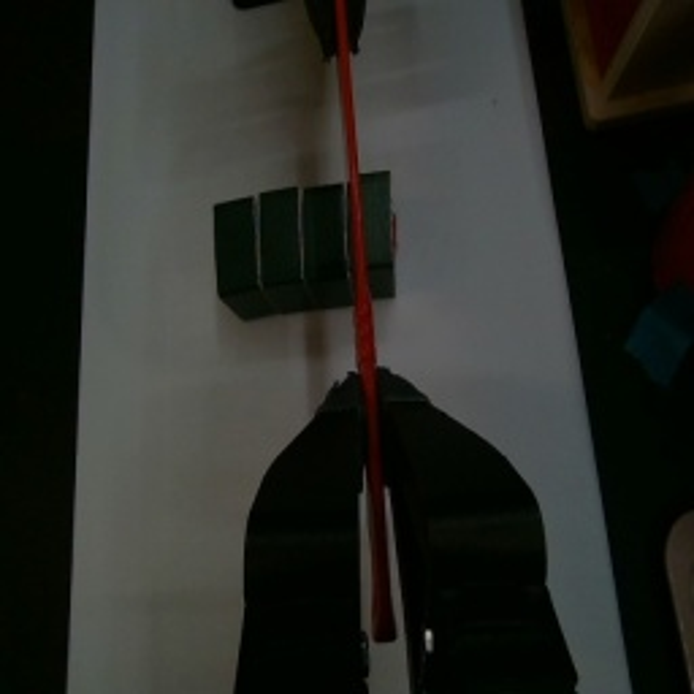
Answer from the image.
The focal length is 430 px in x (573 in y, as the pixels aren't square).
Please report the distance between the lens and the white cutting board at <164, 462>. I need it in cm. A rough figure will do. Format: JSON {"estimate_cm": 22}
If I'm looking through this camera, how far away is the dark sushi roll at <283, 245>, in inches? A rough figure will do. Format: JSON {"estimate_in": 8}
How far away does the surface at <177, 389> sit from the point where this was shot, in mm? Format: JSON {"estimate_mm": 228}
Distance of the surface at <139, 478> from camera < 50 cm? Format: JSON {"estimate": true}
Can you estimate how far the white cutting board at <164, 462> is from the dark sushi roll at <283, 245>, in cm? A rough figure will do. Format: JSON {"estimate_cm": 11}
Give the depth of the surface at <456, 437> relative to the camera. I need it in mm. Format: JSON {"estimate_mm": 93}
